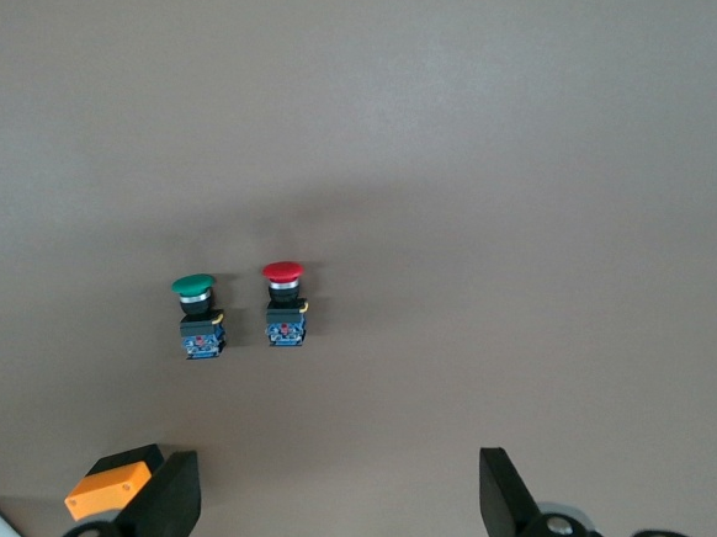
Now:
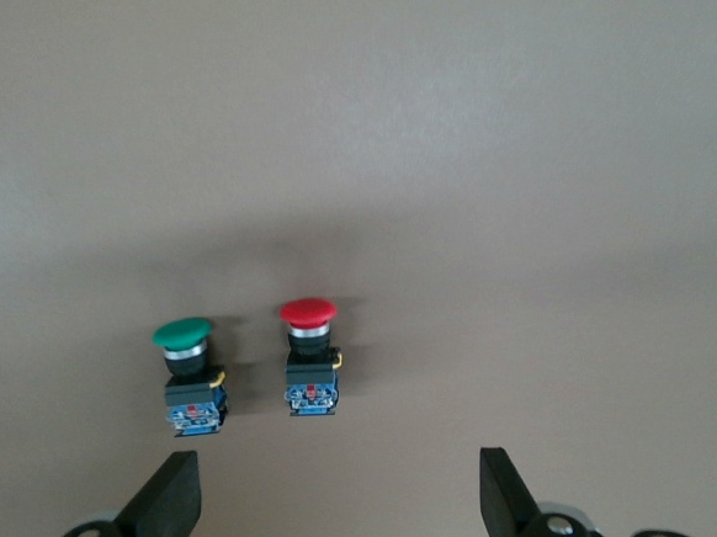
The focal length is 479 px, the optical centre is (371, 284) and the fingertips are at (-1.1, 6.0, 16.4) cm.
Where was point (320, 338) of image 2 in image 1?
[291, 290]
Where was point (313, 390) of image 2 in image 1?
[286, 327]
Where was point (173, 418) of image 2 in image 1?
[185, 345]
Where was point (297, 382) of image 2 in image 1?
[274, 321]
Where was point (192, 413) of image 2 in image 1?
[199, 342]
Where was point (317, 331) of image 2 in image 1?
[288, 285]
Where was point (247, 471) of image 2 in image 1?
[238, 387]
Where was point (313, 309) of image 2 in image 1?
[287, 269]
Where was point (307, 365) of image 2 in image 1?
[281, 309]
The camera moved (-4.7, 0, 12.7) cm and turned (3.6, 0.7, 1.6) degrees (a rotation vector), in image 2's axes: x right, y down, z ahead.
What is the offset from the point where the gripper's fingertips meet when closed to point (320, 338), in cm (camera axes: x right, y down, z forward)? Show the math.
Match in image 1: (291, 290)
Lens distortion: small
Corrected for the turn = (291, 290) rotated by (-3.6, -0.7, -1.6) degrees = (285, 323)
Disparity in x = 285 - 320 = -35 px
Pixels from centre = 285 - 371 = -86 px
Depth = (focal length × move right - pixels from centre × move ahead) / disparity = (479 × (-4.7) - (-86) × 12.7) / (-35) = (-2251.3 - (-1092.2)) / (-35) = -1159.1 / (-35) = 33.1 cm
Right of the camera = (x - centre x) × depth / focal length = (320 - 371) × 33.1 / 479 = -3.5 cm
Down from the camera = (y - centre y) × depth / focal length = (338 - 284) × 33.1 / 479 = 3.7 cm
Offset = (right, down, depth) - fingertips = (-3.5, 3.7, 33.1) - (-1.1, 6.0, 16.4) = (-2.4, -2.3, 16.7) cm
Is that point where the fingertips would close? no
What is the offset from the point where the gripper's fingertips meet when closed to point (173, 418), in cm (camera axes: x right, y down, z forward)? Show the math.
Match in image 1: (185, 345)
Lens distortion: small
Corrected for the turn = (185, 345) rotated by (-3.6, -0.7, -1.6) degrees = (178, 382)
Disparity in y = 382 - 418 = -36 px
Pixels from centre = 382 - 284 = 98 px
Depth = (focal length × move down - pixels from centre × move ahead) / disparity = (479 × 0 - 98 × 12.7) / (-36) = (0 - 1244.6) / (-36) = -1244.6 / (-36) = 34.6 cm
Right of the camera ≈ -14.5 cm
Down from the camera ≈ 9.8 cm
Offset = (right, down, depth) - fingertips = (-14.5, 9.8, 34.6) - (-1.1, 6.0, 16.4) = (-13.4, 3.8, 18.2) cm
Is that point where the fingertips would close? no
